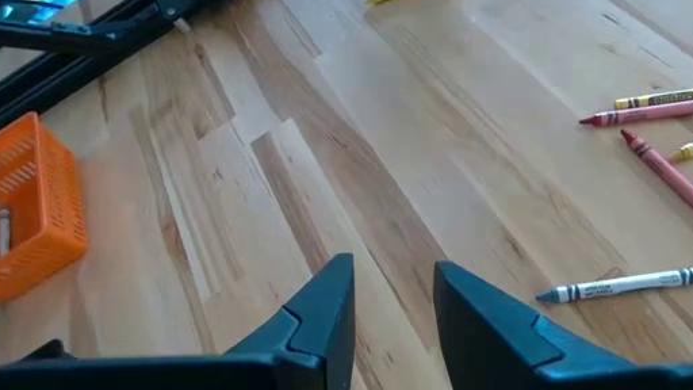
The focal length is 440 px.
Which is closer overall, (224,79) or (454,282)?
(454,282)

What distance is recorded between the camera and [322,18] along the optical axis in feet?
1.454

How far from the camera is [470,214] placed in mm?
302

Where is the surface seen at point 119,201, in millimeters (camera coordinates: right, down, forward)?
(-213, 6, 420)

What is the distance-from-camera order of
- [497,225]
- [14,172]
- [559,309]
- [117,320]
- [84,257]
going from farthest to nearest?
[14,172], [84,257], [117,320], [497,225], [559,309]

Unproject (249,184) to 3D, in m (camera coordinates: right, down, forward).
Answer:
(-0.082, -0.009, 0.377)

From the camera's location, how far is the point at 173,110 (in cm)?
45.3

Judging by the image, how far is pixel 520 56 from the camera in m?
0.347

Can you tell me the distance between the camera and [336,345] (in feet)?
0.227

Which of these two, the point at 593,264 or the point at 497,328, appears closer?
the point at 497,328

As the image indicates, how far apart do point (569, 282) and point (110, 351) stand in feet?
1.114

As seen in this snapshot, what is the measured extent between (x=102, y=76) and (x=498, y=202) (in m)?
0.472

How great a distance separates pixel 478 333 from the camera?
0.076 metres

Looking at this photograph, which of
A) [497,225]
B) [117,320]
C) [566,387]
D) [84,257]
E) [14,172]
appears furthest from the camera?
[14,172]

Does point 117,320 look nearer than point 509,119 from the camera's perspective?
No

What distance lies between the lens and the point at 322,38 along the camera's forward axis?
0.430 m

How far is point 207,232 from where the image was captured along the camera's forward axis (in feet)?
1.212

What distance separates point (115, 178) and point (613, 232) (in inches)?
16.85

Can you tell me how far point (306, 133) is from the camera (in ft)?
1.255

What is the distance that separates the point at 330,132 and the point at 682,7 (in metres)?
0.285

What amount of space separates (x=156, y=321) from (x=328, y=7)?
0.333m

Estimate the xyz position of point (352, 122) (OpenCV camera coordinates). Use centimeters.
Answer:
(0.6, -6.1, 37.2)

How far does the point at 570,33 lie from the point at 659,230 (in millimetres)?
172
